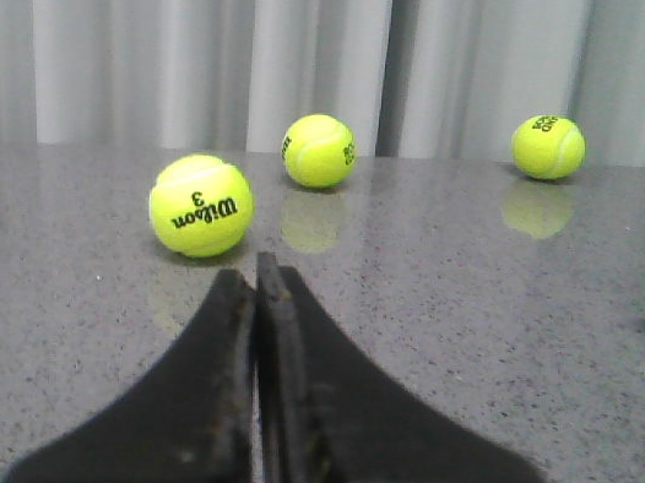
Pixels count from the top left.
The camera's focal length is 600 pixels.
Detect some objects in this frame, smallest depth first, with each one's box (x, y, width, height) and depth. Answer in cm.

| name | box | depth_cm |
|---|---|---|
| yellow tennis ball | [148, 154, 106, 103] | 36.8 |
| yellow tennis ball | [282, 114, 74, 74] | 52.6 |
| yellow tennis ball | [511, 115, 74, 64] | 58.7 |

